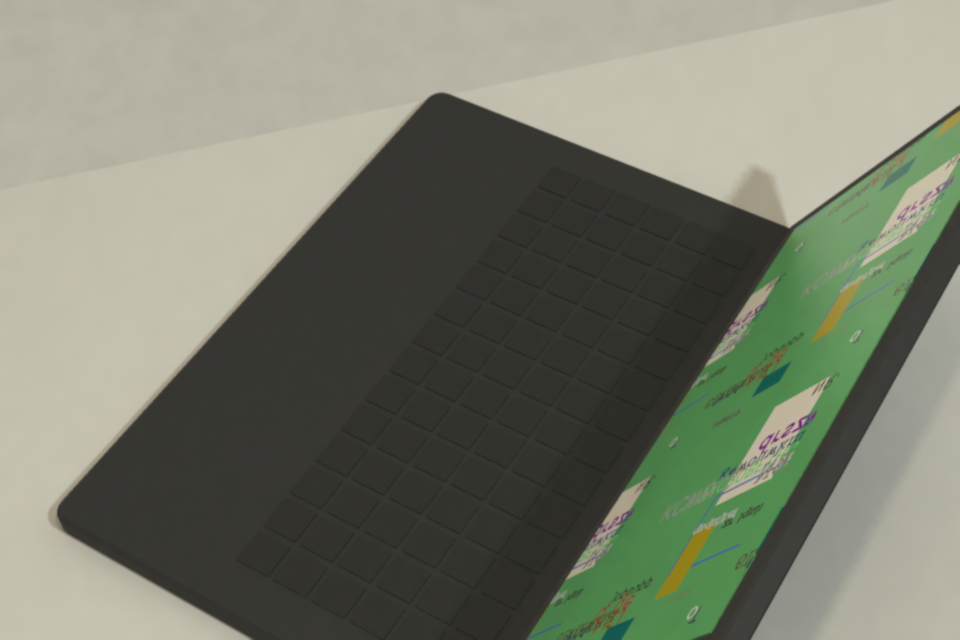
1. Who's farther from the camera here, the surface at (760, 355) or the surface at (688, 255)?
surface at (688, 255)
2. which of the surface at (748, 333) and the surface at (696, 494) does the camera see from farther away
surface at (748, 333)
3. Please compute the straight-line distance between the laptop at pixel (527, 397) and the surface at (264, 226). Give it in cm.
17.6
